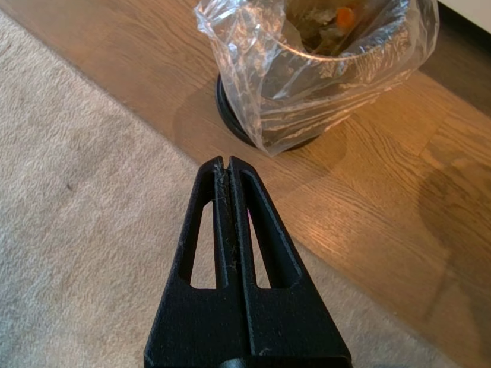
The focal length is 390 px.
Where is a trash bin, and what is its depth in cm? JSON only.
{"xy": [323, 35], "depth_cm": 62.9}
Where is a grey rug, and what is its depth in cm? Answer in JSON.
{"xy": [0, 190], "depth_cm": 72.9}
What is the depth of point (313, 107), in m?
0.473
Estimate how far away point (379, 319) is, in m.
0.680
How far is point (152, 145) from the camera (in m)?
0.744
